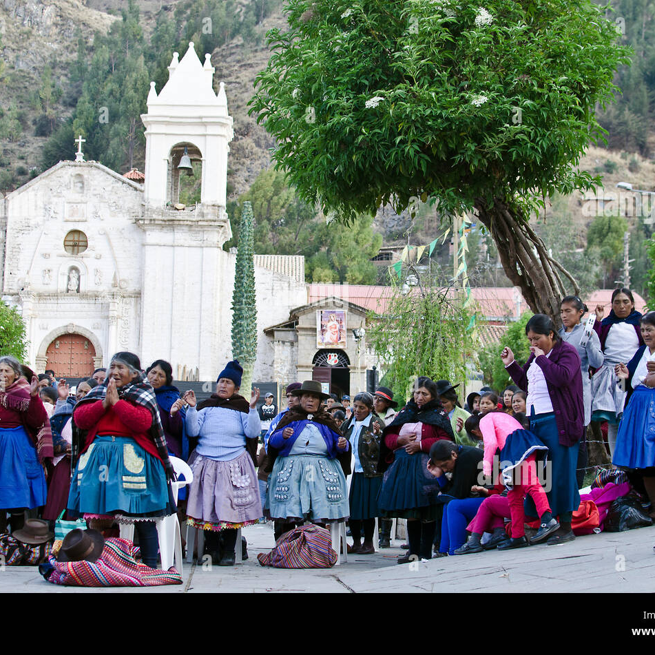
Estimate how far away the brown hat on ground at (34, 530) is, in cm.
743.4
